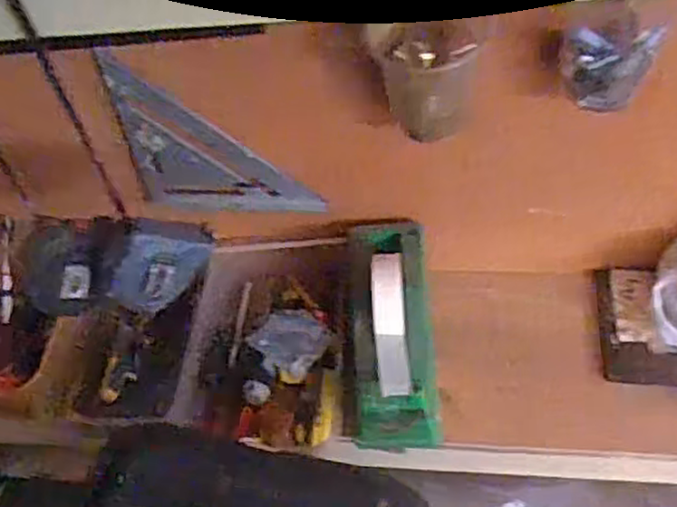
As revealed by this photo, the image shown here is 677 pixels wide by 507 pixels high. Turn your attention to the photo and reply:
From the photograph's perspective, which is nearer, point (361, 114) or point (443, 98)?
point (443, 98)

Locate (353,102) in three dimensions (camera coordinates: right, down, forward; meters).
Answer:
(0.013, -0.141, 0.674)

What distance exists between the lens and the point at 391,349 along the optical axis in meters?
0.632

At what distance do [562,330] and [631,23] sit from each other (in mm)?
302

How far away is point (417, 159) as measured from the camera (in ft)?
2.273

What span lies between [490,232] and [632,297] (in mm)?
156

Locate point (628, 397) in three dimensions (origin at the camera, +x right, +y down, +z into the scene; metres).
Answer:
(0.271, 0.135, 0.685)

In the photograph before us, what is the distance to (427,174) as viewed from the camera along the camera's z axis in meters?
0.697

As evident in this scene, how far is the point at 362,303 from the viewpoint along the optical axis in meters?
0.663

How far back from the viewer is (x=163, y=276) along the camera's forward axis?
47.7cm

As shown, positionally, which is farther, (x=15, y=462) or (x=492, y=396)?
(x=15, y=462)

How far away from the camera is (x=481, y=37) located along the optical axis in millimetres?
642

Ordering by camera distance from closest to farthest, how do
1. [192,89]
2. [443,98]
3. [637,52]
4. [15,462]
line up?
[637,52] < [443,98] < [192,89] < [15,462]

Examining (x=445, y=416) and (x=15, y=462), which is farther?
(x=15, y=462)

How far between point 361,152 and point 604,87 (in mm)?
234

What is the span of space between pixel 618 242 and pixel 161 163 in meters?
0.448

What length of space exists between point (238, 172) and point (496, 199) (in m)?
0.249

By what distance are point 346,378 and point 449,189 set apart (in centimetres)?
20.7

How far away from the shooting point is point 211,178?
2.342ft

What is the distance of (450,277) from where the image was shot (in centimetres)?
72.2

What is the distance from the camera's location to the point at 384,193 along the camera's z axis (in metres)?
0.709

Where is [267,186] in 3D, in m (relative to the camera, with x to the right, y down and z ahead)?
(-0.070, -0.066, 0.709)

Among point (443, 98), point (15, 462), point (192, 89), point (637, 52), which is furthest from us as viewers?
point (15, 462)
